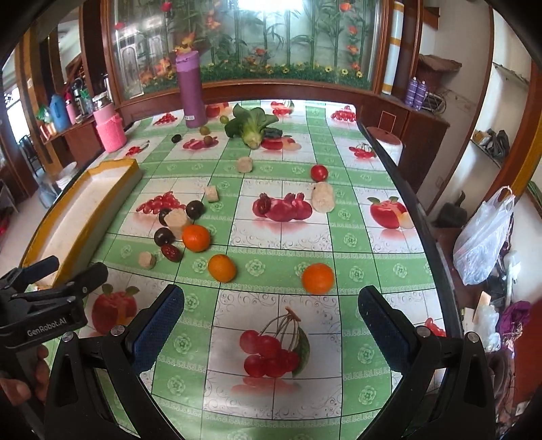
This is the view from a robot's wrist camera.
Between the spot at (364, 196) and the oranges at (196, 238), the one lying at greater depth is the spot at (364, 196).
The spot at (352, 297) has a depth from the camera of 0.216 metres.
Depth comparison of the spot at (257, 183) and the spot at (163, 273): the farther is the spot at (257, 183).
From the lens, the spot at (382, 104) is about 1.033 metres away.
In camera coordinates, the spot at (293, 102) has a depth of 0.534 metres.
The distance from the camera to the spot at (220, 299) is 0.215 metres.
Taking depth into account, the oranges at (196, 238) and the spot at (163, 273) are 0.064 metres apart.
